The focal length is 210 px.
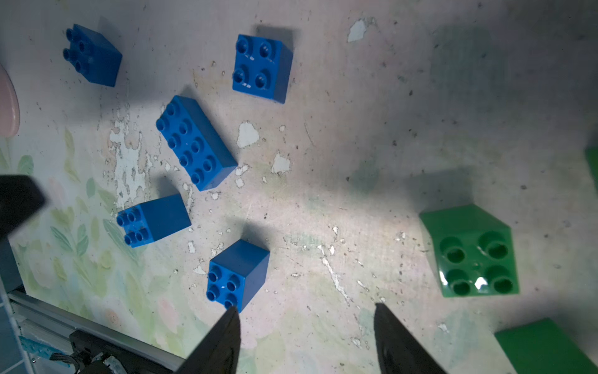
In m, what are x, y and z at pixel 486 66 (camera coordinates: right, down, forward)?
(0.100, -0.064, 0.114)

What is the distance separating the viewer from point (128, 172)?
227 millimetres

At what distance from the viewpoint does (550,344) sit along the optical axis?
0.385 ft

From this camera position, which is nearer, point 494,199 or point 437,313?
point 494,199

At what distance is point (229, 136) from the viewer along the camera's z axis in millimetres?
176

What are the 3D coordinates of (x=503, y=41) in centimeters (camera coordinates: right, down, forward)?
(10.5, -7.3, 10.9)

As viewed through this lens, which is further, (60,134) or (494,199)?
(60,134)

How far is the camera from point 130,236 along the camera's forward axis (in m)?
0.181

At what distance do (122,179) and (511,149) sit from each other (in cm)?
33.5

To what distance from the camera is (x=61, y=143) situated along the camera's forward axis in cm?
25.5

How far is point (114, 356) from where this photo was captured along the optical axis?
0.290m

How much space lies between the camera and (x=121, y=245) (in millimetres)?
256

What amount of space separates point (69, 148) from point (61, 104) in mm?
46

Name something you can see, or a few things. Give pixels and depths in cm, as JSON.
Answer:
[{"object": "green square", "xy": [475, 256], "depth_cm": 9.9}]

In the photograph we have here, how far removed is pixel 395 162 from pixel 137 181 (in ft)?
0.827

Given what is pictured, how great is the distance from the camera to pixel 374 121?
0.137 m

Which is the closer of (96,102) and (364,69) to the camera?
(364,69)

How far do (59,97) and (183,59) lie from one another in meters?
0.188
